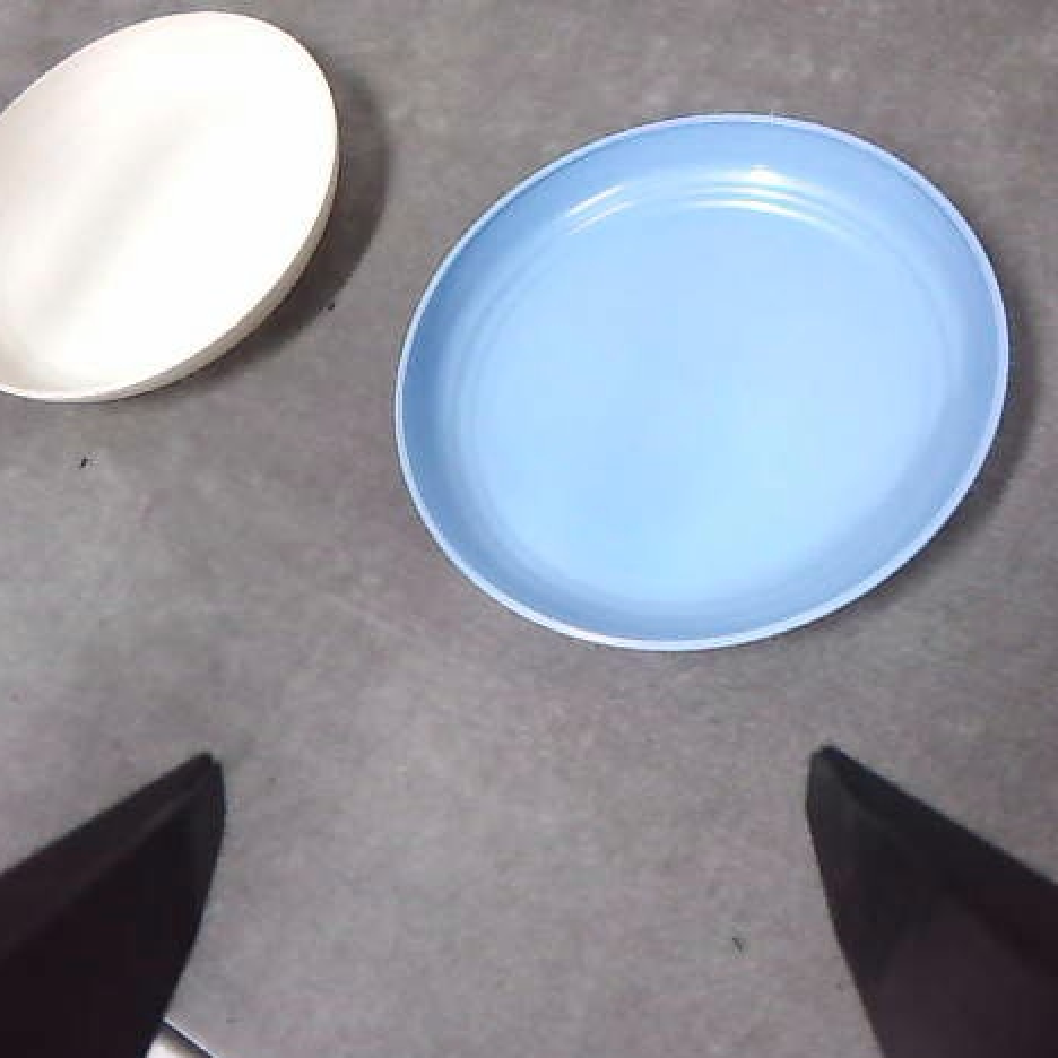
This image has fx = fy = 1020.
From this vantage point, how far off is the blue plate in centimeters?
35.7
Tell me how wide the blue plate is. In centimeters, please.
19.9
